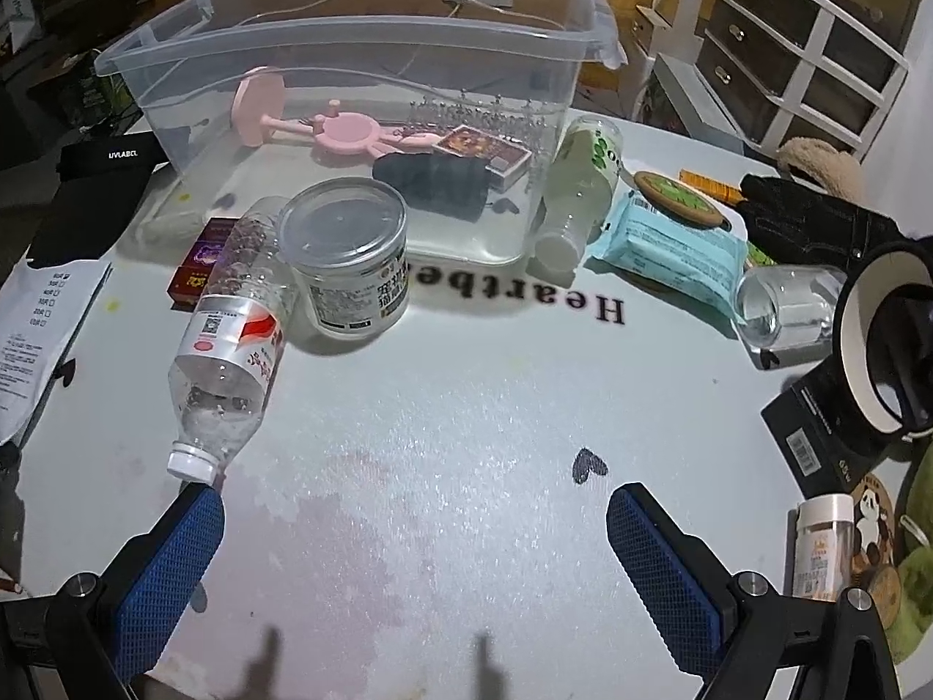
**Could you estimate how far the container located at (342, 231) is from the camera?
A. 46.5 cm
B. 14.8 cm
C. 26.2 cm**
C

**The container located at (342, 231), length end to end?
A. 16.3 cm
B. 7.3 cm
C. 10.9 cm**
C

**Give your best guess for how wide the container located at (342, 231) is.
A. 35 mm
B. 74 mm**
B

